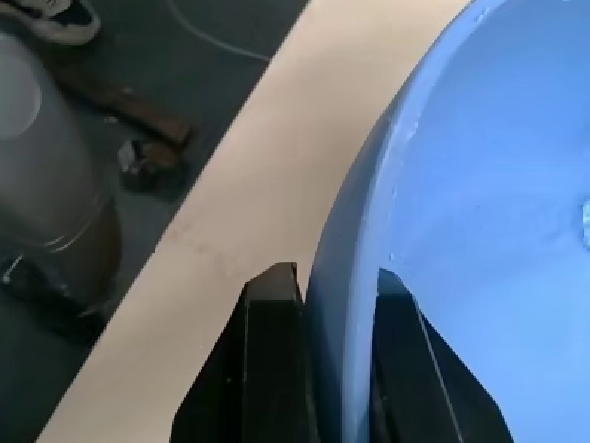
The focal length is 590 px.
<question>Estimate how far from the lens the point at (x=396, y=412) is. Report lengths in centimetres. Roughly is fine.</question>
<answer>It's about 6 cm away.</answer>
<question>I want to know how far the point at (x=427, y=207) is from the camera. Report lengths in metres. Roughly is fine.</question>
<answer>Close to 0.13 m.</answer>
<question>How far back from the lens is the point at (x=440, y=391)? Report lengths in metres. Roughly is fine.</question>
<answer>Around 0.06 m.</answer>
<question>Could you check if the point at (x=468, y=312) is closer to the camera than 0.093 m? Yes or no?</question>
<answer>no</answer>
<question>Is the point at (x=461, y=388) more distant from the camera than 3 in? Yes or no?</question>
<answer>no</answer>
